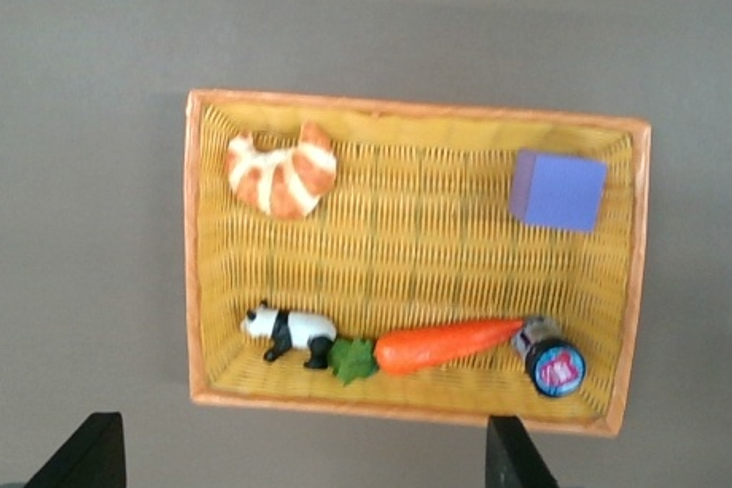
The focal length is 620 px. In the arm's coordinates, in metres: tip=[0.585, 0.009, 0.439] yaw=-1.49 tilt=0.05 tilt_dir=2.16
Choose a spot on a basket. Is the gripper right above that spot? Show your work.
Basket: pixel (414, 244)
Where the gripper would land: (352, 234)
Gap right in the image: about 0.060 m
Gap up in the image: about -0.011 m
Image right, in the arm's axes = (cos(yaw), sin(yaw)) = (cos(-1.49), sin(-1.49)) = (0.081, -0.997)
Image up, in the arm's axes = (-sin(yaw), cos(yaw)) = (0.997, 0.081)
Move = gap right * image right + gap up * image up = 0.060 * (0.081, -0.997) + (-0.011) * (0.997, 0.081) = (-0.006, -0.061) m
Goal = tip + move = (0.585, 0.009) + (-0.006, -0.061) = (0.579, -0.052) m
Distance to move = sqrt((-0.006)^2 + (-0.061)^2) = 0.061 m
Lined up (within 0.02 m)? 0.061 >= 0.02, so no
